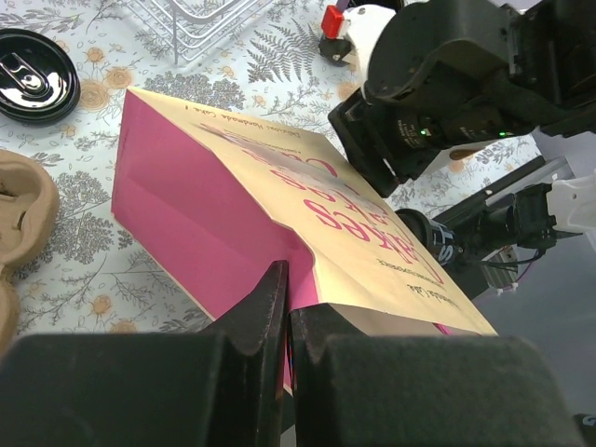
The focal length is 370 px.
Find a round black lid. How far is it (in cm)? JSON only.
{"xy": [40, 86], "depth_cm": 38.7}
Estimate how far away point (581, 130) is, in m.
0.217
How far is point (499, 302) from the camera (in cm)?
60.6
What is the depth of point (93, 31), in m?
0.453
